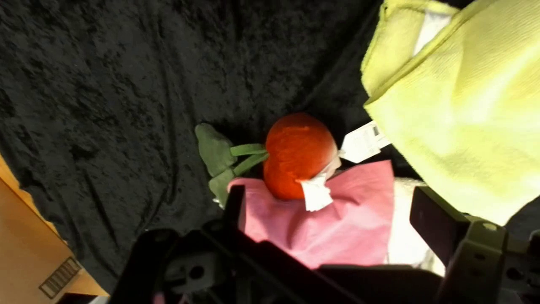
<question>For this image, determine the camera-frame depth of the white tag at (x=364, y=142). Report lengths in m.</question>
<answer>approximately 0.301m</answer>
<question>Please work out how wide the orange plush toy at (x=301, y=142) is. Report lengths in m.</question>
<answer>approximately 0.076m</answer>
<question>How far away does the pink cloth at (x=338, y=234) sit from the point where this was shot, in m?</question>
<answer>approximately 0.293m</answer>
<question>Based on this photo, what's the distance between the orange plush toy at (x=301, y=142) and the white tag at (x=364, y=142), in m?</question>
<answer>approximately 0.074m</answer>
